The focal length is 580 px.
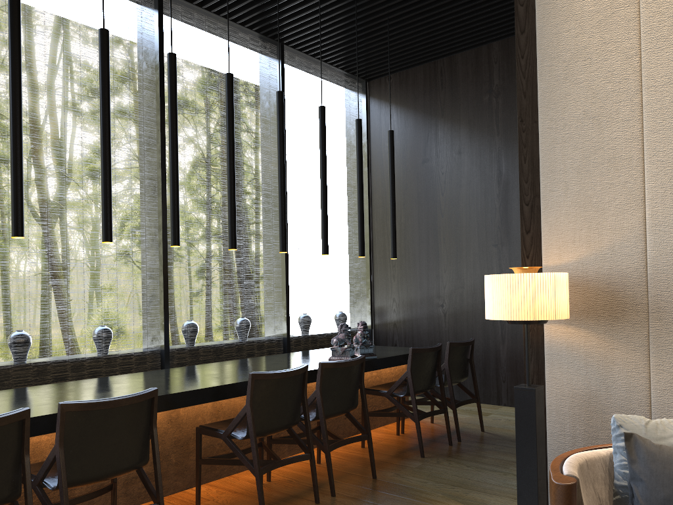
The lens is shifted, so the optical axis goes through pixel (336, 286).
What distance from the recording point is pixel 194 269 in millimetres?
5380

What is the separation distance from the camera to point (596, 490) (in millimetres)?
2306

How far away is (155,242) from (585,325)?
11.9ft

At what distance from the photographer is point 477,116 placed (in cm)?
643

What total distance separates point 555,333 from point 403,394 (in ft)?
6.16

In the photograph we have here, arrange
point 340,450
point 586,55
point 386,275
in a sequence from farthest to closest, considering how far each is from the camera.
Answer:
1. point 386,275
2. point 340,450
3. point 586,55

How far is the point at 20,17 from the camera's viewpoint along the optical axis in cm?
307

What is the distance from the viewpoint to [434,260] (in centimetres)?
679

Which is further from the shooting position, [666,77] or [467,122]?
[467,122]

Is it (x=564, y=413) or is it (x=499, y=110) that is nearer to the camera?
(x=564, y=413)

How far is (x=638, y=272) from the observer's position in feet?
8.73

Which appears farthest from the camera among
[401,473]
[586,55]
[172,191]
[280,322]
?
[280,322]

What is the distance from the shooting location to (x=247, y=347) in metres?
5.85

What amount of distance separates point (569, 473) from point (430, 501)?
1441mm

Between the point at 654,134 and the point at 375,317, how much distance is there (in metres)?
4.94

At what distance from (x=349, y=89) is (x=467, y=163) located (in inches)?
71.9

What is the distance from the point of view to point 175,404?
10.9 feet

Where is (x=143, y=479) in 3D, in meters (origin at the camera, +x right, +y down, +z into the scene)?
(-0.93, 0.93, 2.80)

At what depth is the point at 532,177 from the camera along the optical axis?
2.97 m

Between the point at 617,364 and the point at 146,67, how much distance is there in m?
4.39

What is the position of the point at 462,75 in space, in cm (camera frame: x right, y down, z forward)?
(142, -237, 655)

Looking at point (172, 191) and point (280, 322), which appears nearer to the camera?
point (172, 191)

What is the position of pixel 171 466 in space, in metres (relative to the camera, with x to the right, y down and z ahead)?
(-1.05, 1.14, 3.68)
